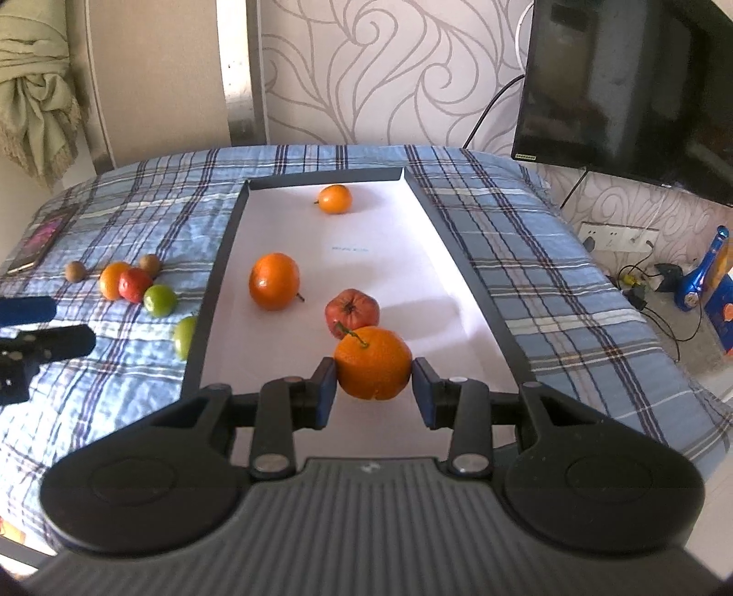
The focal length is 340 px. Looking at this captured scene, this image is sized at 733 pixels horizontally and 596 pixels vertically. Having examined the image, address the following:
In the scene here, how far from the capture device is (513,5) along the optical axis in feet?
1.381

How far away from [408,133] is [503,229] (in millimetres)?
351

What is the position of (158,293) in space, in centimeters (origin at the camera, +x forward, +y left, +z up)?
(23.1, 16.7, -0.9)

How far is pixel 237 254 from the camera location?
261 mm

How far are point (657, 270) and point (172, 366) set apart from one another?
124.2 cm

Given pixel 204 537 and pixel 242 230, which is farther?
pixel 242 230

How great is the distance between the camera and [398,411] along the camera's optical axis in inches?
7.23

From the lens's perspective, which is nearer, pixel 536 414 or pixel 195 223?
pixel 536 414

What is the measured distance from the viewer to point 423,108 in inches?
22.36

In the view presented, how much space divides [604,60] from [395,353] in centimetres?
64.7

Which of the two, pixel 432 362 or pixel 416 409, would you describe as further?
pixel 432 362

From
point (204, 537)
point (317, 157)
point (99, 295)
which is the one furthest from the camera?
point (317, 157)

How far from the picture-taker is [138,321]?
0.768 feet

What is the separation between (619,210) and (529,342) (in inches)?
30.29

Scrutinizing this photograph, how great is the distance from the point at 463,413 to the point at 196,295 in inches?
9.81

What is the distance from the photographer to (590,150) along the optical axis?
20.95 inches

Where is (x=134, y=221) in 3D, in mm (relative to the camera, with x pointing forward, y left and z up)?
(353, 302, 77)

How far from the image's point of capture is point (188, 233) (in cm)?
32.7

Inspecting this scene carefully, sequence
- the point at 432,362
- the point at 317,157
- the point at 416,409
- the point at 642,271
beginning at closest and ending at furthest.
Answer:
the point at 416,409
the point at 432,362
the point at 317,157
the point at 642,271

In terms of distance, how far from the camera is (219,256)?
0.763 ft

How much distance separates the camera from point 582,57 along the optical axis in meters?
0.409

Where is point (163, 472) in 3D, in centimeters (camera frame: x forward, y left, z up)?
(4.6, 3.8, -3.5)

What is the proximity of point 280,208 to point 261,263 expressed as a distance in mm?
135
